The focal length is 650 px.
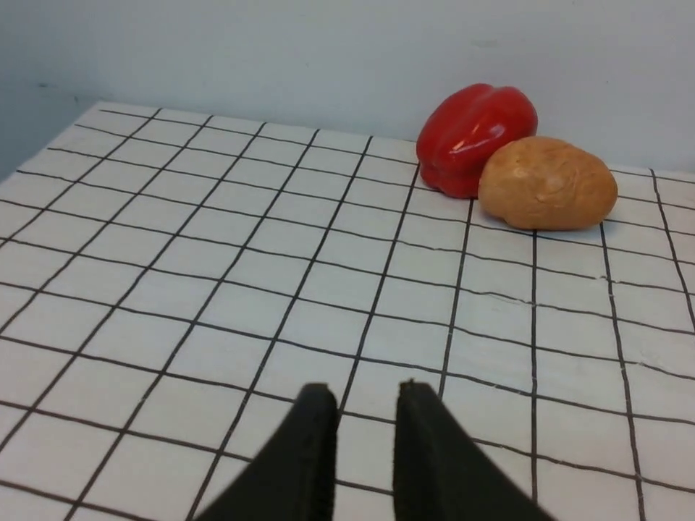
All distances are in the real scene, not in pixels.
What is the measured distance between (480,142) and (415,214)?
0.069 m

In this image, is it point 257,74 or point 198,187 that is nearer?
point 198,187

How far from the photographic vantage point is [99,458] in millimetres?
295

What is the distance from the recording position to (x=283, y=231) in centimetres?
44.0

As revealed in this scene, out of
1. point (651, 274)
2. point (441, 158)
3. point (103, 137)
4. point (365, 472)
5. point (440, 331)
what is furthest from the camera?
point (103, 137)

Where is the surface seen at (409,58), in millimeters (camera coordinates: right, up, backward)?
(53, 173, -562)

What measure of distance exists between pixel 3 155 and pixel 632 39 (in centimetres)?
61.9

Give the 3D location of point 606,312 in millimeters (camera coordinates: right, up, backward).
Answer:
(155, -31, -391)

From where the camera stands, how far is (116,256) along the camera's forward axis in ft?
1.327

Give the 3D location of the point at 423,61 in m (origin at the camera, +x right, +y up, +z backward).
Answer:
(0.065, 0.170, -0.560)

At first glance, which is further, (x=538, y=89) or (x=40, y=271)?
(x=538, y=89)

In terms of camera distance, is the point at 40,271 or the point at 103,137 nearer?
the point at 40,271

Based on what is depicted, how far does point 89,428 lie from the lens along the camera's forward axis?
0.306m

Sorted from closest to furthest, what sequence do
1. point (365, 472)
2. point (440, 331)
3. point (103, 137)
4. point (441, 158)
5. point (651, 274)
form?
point (365, 472) → point (440, 331) → point (651, 274) → point (441, 158) → point (103, 137)

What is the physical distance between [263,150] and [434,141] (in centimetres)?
14.4

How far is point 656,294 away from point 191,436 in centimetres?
29.1

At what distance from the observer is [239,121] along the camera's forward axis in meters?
0.580

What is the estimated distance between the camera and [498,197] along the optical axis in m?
0.445

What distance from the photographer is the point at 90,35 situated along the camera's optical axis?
60.2cm

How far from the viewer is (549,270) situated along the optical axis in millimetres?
420

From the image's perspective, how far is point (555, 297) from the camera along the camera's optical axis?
15.71 inches

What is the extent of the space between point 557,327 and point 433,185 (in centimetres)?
16.3

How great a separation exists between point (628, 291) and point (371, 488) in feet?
0.719
